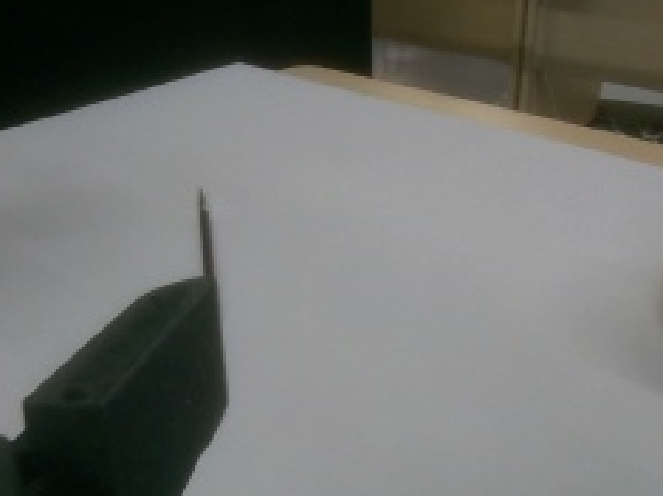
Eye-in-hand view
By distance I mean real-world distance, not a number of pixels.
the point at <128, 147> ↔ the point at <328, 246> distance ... 9.3 in
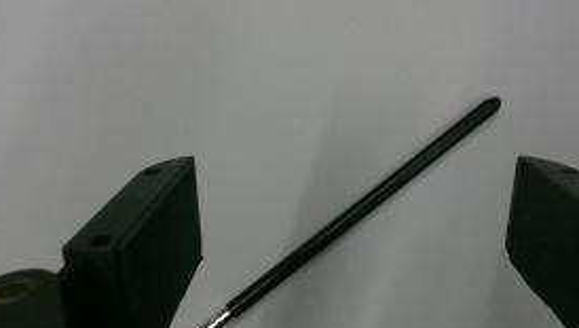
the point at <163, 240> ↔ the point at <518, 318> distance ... 4.9 in
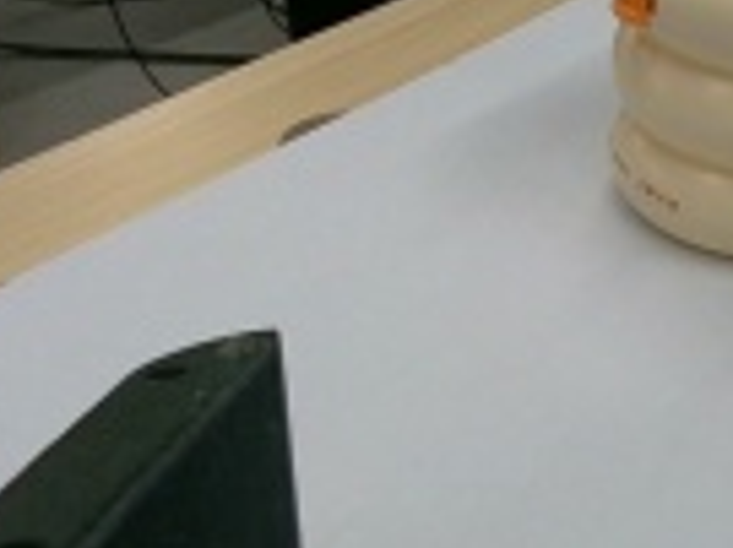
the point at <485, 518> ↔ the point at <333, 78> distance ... 11.5 in
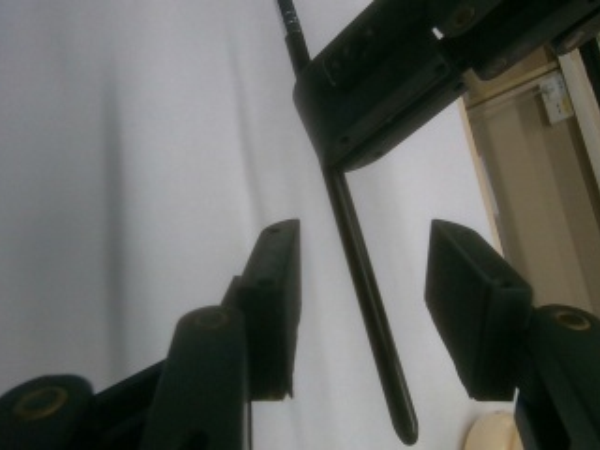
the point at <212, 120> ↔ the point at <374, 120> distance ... 4.6 in
